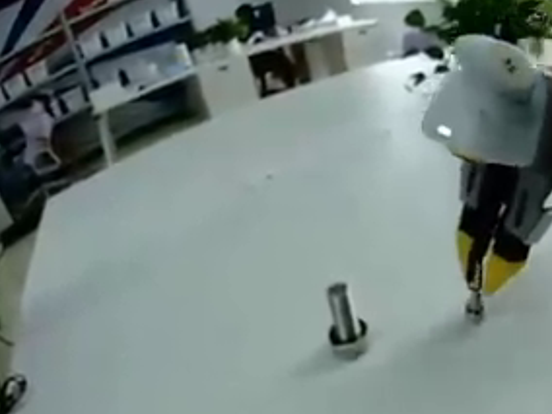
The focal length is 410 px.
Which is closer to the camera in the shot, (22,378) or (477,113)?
(477,113)

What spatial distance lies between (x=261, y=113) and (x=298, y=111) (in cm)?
13.1

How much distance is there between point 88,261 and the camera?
67.1 centimetres

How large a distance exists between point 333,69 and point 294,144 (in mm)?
2987

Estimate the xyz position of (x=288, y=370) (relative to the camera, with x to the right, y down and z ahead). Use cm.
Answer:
(1.1, 14.6, 35.0)

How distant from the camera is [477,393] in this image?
0.272m

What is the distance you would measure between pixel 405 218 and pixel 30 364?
1.782 ft

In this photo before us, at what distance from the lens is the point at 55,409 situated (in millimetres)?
380

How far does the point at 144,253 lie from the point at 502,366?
1.724ft

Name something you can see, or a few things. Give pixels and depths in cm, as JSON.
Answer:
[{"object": "thin stud", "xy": [473, 300], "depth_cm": 33.9}]

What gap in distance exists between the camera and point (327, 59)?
11.703 feet

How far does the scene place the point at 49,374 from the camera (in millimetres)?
437

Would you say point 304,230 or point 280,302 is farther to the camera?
point 304,230

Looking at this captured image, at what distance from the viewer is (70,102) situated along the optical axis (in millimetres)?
4774

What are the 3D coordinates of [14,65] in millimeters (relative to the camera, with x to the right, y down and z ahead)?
(-3389, -2071, 4451)

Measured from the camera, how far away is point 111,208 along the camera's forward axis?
2.792 ft

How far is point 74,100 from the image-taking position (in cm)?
478.3

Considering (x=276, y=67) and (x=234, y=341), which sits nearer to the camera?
(x=234, y=341)
